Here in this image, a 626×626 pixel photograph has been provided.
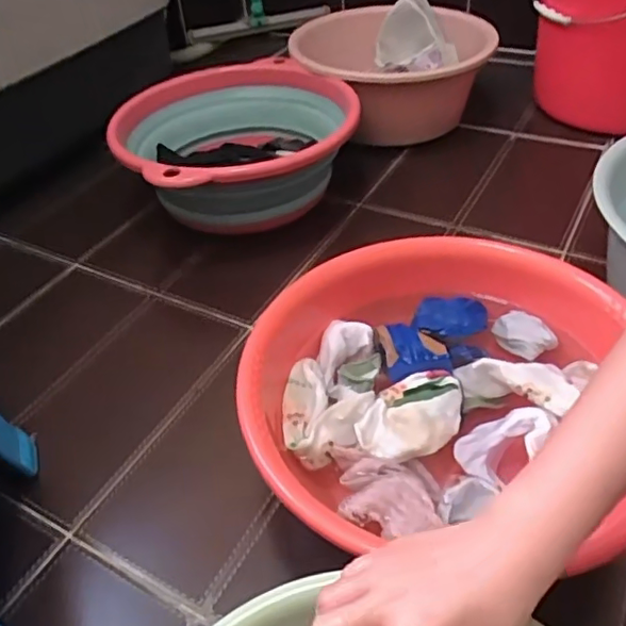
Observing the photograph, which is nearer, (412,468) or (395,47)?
(412,468)

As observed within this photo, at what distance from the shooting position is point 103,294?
0.812m

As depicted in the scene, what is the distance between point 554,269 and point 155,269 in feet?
2.076

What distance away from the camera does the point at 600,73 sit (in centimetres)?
90.4

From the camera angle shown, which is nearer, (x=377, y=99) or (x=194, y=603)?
(x=194, y=603)

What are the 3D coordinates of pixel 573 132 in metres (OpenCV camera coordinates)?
(0.426, -0.295, 0.995)

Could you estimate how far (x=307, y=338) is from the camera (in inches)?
25.10

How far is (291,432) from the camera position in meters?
0.544

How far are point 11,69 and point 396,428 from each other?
3.908 feet

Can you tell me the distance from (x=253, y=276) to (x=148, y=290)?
0.498 feet

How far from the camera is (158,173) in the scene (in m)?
0.750

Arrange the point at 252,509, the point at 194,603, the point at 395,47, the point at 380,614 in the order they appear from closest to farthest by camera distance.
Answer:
the point at 380,614 → the point at 194,603 → the point at 252,509 → the point at 395,47

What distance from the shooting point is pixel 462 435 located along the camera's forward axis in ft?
1.751

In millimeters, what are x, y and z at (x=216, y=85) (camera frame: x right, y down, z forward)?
(-162, -381, 1021)

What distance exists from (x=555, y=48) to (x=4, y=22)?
95.7 cm

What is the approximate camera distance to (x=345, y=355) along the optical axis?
60.9 cm

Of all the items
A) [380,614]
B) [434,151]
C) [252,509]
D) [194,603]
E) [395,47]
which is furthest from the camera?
[395,47]

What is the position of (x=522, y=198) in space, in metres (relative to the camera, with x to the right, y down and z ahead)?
(0.319, -0.175, 0.928)

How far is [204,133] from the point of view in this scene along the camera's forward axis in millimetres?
1002

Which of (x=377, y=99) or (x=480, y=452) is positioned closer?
(x=480, y=452)

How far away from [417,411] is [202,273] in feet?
1.370

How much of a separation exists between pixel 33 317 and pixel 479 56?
752mm

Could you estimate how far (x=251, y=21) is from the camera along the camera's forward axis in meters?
1.433
